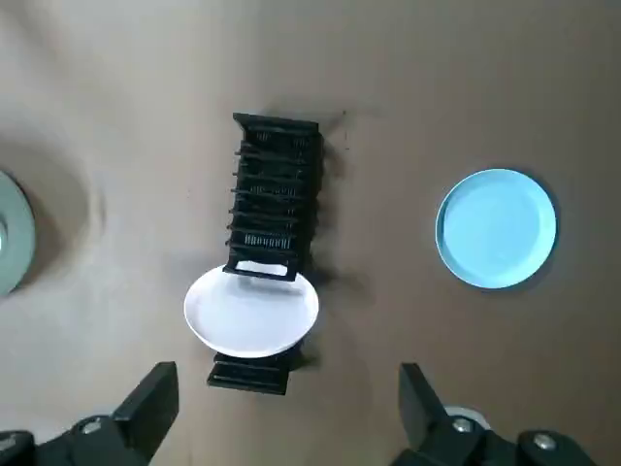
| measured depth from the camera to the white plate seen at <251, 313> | 54 cm. |
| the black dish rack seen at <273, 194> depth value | 56 cm. |
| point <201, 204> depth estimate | 61 cm. |
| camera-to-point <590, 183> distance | 58 cm. |
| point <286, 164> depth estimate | 57 cm. |
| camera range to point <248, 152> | 57 cm. |
